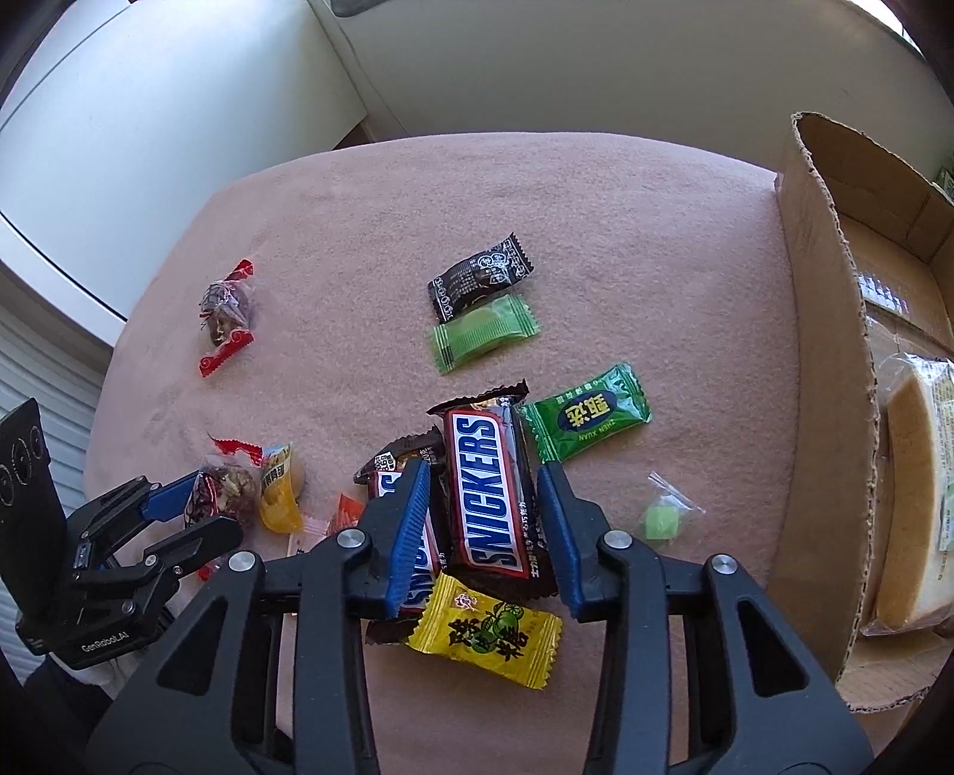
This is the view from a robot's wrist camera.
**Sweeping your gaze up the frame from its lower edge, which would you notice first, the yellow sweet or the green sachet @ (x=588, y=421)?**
the yellow sweet

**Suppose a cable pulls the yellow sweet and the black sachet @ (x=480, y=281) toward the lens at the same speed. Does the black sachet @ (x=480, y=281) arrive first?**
no

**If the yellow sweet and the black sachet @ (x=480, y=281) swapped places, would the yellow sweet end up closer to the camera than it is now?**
no

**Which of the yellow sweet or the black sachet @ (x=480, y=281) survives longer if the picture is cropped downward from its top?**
the yellow sweet

